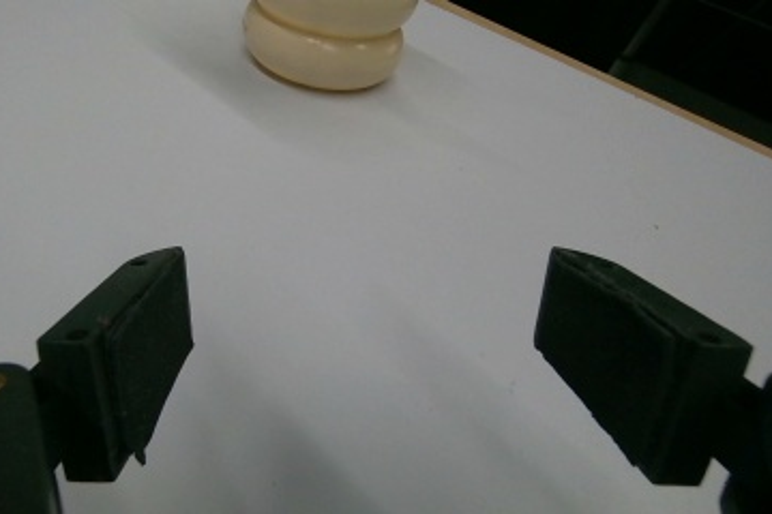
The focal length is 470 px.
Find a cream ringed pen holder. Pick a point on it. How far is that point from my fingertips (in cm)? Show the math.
Where the fingertips would meet: pixel (359, 292), depth ~ 11.2 cm
Cream ringed pen holder: pixel (324, 43), depth ~ 25.9 cm
Forward = object depth - fingertip depth = 25.9 - 11.2 = 14.7 cm
Right of the fingertips ~ -0.7 cm
Down from the fingertips ~ -12.8 cm
Straight-line distance = sqrt(forward**2 + right**2 + down**2) = sqrt(14.7**2 + (-0.7)**2 + (-12.8)**2) = 19.5 cm
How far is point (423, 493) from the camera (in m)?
0.132
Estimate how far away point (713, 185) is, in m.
0.286
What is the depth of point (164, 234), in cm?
18.3
